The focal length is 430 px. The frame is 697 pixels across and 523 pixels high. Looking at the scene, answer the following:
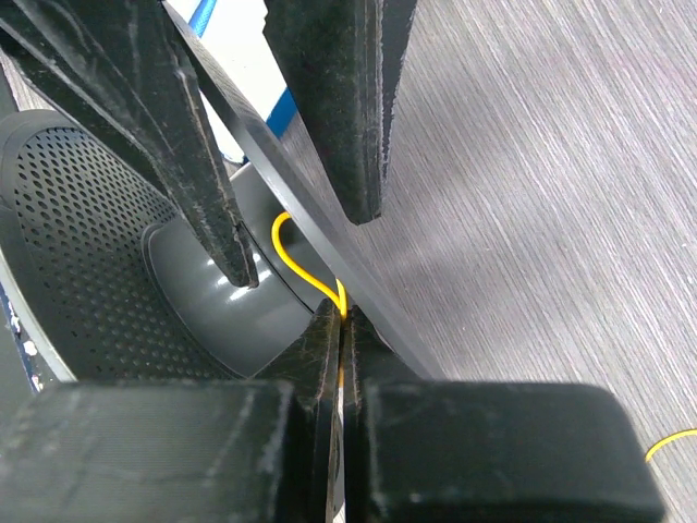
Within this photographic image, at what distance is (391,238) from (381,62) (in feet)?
0.626

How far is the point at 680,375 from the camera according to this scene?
25.9 cm

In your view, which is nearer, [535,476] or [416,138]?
[535,476]

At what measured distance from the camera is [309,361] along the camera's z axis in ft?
0.302

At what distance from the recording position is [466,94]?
28.6 cm

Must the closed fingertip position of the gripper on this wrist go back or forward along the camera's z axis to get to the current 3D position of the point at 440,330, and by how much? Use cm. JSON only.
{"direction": "forward", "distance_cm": 12.8}

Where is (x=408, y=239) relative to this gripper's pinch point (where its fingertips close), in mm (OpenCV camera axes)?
(42, -33, 134)

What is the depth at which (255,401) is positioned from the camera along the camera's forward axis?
0.112 ft

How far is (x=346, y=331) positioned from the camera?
4.59 inches

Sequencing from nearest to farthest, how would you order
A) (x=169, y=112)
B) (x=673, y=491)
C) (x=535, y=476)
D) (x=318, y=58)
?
(x=535, y=476)
(x=169, y=112)
(x=318, y=58)
(x=673, y=491)

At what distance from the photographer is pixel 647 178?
0.269m

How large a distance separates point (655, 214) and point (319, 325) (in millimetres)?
254

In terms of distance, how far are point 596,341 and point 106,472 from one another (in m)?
0.293

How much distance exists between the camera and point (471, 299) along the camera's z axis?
0.276 meters

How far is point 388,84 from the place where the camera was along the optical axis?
0.345 ft

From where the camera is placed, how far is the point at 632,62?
0.901 ft

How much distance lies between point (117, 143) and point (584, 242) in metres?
0.265

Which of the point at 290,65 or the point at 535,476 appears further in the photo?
the point at 290,65

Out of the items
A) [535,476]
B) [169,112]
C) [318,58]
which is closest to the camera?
[535,476]

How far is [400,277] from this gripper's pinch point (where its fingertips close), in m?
0.138

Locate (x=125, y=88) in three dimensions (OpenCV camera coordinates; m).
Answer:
(-0.038, -0.029, 0.072)

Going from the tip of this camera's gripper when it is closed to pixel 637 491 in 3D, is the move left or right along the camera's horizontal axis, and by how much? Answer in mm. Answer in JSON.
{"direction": "right", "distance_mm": 23}

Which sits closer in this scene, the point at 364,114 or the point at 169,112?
the point at 169,112

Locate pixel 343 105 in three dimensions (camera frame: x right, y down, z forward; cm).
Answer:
(-0.2, -3.7, 10.2)

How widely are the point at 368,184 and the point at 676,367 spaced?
25.7 centimetres

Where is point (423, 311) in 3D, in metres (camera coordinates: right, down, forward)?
(0.048, 0.033, 0.279)
